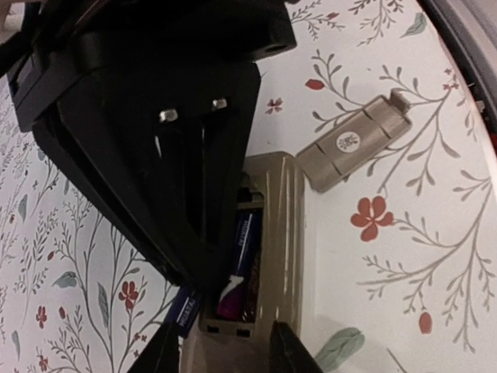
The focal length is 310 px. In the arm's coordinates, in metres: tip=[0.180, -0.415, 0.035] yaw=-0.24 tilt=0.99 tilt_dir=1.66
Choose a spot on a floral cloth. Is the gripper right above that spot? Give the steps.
Floral cloth: pixel (50, 304)
Going straight down, the gripper lands at: (238, 333)
Gap right in the picture ≈ -0.159 m
Gap up in the picture ≈ 0.009 m
Picture right, in the arm's axes = (cos(yaw), sin(yaw)) = (cos(-0.24), sin(-0.24)) = (0.971, -0.238)
Picture up, in the arm's axes = (-sin(yaw), cos(yaw)) = (0.238, 0.971)
Move = gap right × picture right + gap up × picture up = -0.159 × (0.971, -0.238) + 0.009 × (0.238, 0.971) = (-0.152, 0.047) m
New position = tip + move = (0.180, -0.415) + (-0.152, 0.047) = (0.028, -0.368) m
Distance to move = √((-0.152)² + 0.047²) = 0.159 m
Lined up (within 0.02 m)? 0.159 ≥ 0.02, so no
